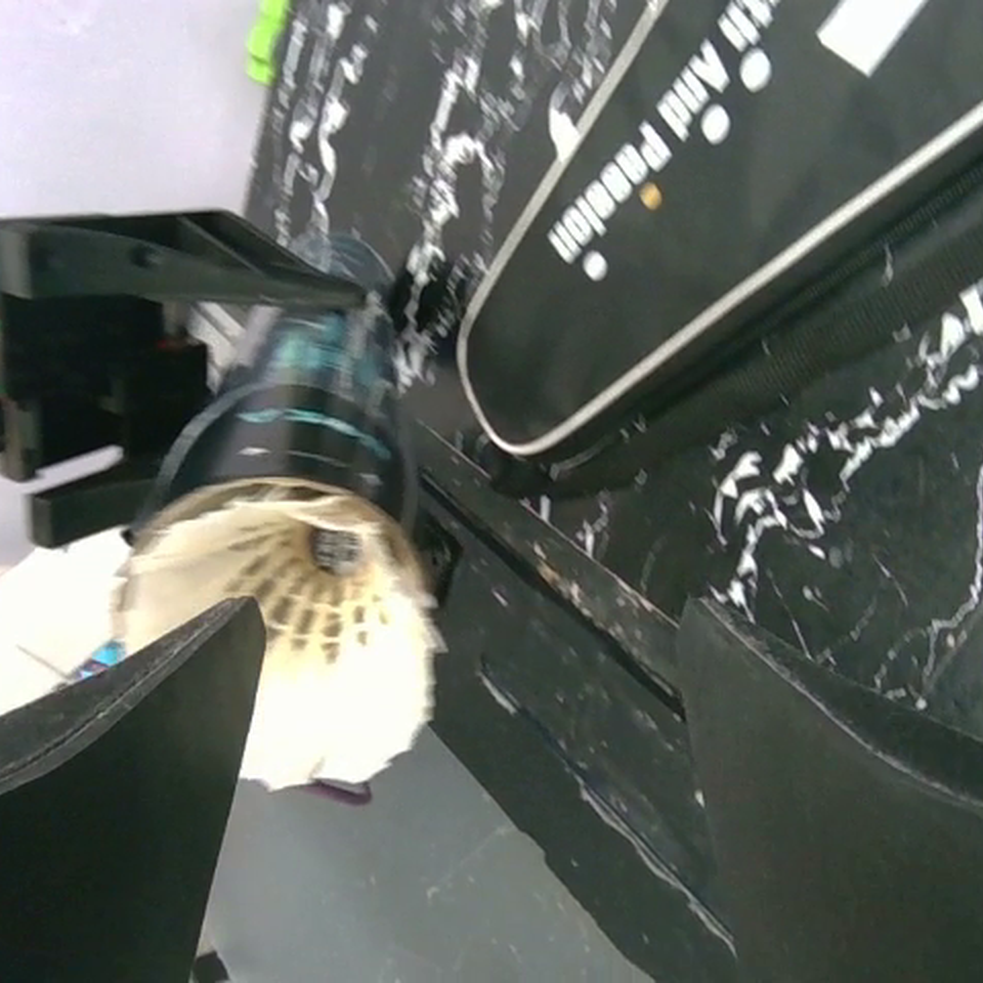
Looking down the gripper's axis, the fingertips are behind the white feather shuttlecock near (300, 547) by 36 mm.
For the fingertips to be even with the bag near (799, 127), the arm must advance 236 mm.
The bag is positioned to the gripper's right.
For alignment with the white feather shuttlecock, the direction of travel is left.
